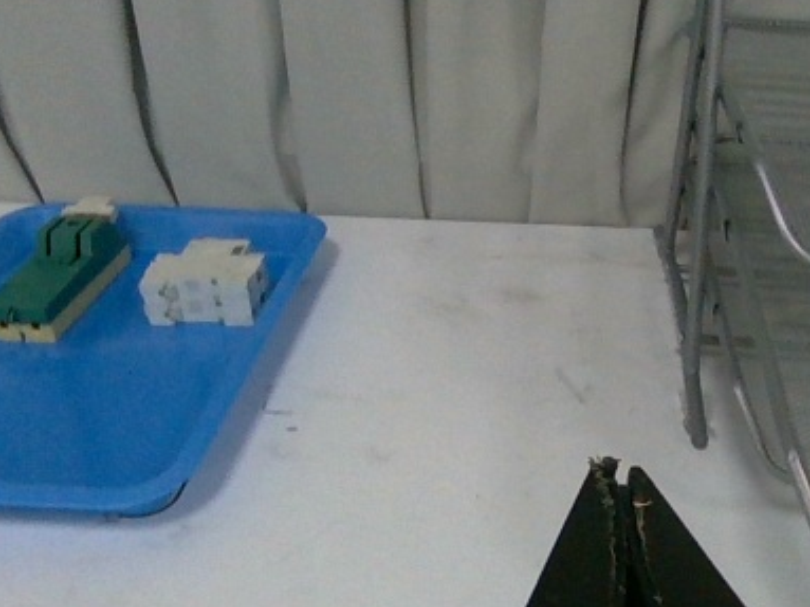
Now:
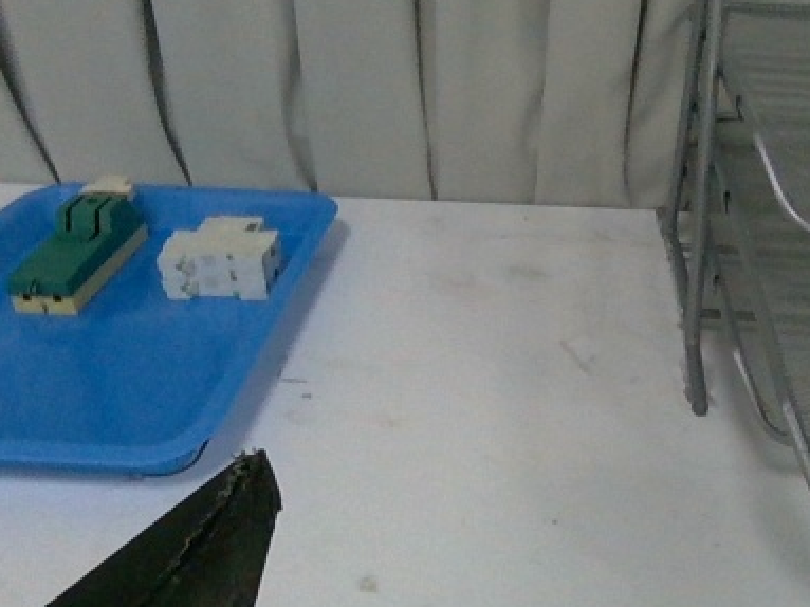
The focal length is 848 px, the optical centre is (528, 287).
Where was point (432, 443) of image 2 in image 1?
[421, 480]
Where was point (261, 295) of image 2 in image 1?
[246, 321]
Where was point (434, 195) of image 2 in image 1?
[426, 214]
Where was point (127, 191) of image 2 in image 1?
[110, 212]
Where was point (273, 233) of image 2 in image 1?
[259, 257]
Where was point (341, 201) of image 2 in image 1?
[331, 222]
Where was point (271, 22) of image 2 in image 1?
[258, 38]
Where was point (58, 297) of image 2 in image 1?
[36, 324]
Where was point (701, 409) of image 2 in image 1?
[700, 442]
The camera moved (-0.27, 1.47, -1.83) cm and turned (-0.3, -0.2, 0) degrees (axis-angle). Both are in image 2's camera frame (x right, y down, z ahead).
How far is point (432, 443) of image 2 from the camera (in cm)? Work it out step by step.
Same point in image 1: (421, 480)
Lens distortion: small
Without the rotation = (421, 480) rotated by (0.3, 0.2, 0) degrees = (424, 475)
Disparity in y = 475 - 443 = 32 px
Pixels from centre = 475 - 287 = 188 px
Depth = (focal length * move down - pixels from centre * move ahead) / disparity = (848 * 1.47 - 188 * (-1.83)) / 32 = (1246.56 - (-344.04)) / 32 = 1590.6 / 32 = 49.7 cm
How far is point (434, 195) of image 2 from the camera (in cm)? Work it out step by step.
Same point in image 1: (426, 214)
Lens distortion: small
Without the rotation = (426, 214) rotated by (0.3, 0.2, 0) degrees = (429, 210)
Disparity in y = 210 - 195 = 15 px
Pixels from centre = 210 - 287 = -77 px
Depth = (focal length * move down - pixels from centre * move ahead) / disparity = (848 * 1.47 - (-77) * (-1.83)) / 15 = (1246.56 - 140.91) / 15 = 1105.65 / 15 = 73.7 cm
